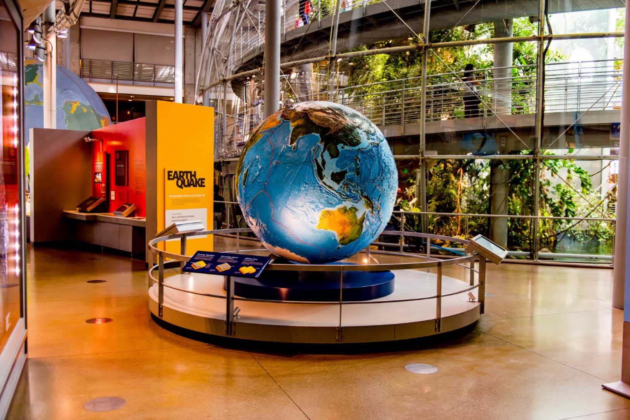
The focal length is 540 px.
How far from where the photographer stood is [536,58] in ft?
40.1

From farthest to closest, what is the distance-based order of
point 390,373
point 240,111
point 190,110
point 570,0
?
point 240,111 > point 570,0 > point 190,110 > point 390,373

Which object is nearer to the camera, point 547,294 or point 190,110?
point 547,294

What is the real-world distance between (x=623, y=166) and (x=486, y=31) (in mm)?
6167

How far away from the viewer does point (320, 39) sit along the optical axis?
14.4 meters

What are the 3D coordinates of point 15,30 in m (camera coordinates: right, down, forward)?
(-2.58, -1.54, 4.63)

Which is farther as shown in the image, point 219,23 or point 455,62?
point 219,23

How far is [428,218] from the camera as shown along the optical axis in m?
13.1

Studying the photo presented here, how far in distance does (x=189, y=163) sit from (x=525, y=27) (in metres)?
8.20

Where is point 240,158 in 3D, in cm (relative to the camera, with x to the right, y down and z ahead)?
(-92, -63, 662)

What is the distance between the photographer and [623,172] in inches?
302

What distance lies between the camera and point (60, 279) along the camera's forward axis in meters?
8.86

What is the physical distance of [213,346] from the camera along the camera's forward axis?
5.48 meters

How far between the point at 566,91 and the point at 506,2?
2510 mm

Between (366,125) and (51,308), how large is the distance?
4.62 meters

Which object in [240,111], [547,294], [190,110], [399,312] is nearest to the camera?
[399,312]

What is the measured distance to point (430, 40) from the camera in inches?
512

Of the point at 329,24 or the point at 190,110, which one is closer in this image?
the point at 190,110

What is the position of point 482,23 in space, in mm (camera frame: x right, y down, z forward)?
(3961, -4392, 12703)

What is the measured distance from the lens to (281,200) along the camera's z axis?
5891mm

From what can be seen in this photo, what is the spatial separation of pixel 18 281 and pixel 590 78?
1183cm

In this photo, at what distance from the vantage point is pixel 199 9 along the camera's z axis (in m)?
29.2

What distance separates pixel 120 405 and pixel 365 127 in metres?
3.91
